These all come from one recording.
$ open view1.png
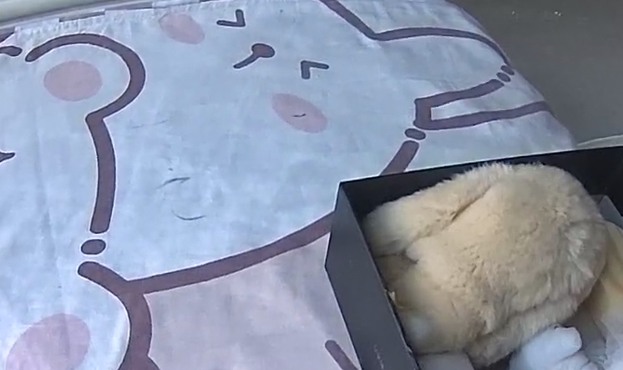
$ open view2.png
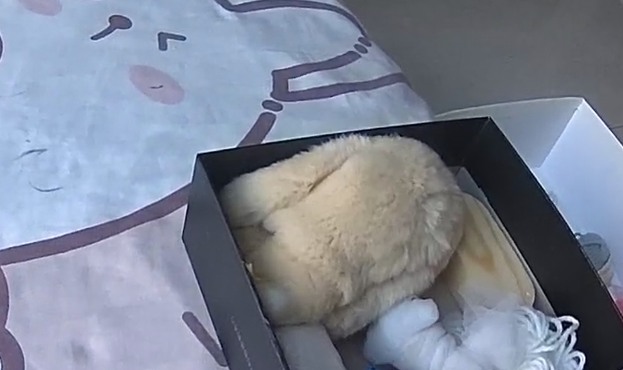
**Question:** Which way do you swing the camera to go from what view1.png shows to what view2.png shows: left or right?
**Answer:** right

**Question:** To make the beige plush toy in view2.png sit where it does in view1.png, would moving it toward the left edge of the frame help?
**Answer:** no

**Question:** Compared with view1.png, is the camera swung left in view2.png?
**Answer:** no

